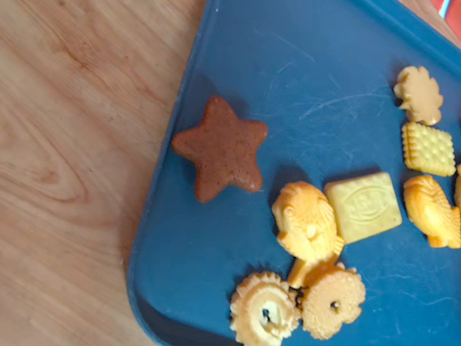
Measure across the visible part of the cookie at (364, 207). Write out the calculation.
True span: about 3.7 cm
Opposite edges: (355, 177), (374, 235)
Apparent span = sqrt((374 - 355)^2 + (235 - 177)^2) = 61 px
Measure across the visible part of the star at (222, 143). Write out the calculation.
True span: about 4.5 cm
Opposite edges: (205, 107), (245, 190)
Apparent span = sqrt((245 - 205)^2 + (190 - 107)^2) = 92 px
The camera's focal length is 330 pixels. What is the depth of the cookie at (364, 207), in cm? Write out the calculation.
Distance from the camera = focal length * true span / apparent span = 330 * 3.7 / 61 = 20.0 cm
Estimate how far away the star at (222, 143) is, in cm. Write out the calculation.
Distance from the camera = focal length * true span / apparent span = 330 * 4.5 / 92 = 16.1 cm
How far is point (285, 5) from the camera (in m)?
0.227
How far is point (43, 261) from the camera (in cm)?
14.7
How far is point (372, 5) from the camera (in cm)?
25.9
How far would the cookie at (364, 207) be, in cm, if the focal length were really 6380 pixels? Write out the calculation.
Distance from the camera = focal length * true span / apparent span = 6380 * 3.7 / 61 = 387.0 cm
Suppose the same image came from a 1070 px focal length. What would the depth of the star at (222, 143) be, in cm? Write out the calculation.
Distance from the camera = focal length * true span / apparent span = 1070 * 4.5 / 92 = 52.3 cm
